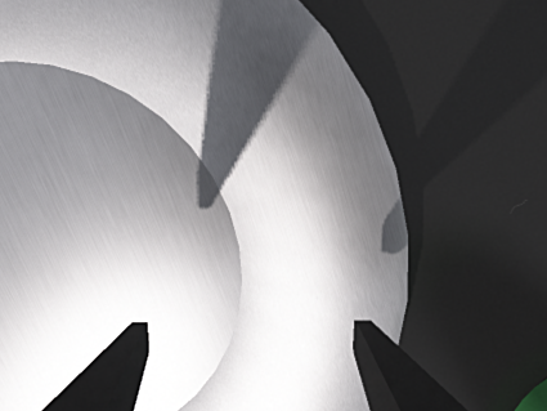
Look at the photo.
Camera distance of the plate seen at 63,195? (Unit: inches) 6.7 inches
the depth at the spot at pixel 350,347? (Unit: inches) 7.1 inches
The spot at pixel 339,188 or the spot at pixel 59,361, farther from camera? the spot at pixel 59,361
What's the distance to the spot at pixel 373,295 from the camera position? (Unit: inches) 6.8 inches
Could you estimate how much farther the spot at pixel 125,278 is from the camera than the spot at pixel 187,57? (Unit: inches) 1.1 inches
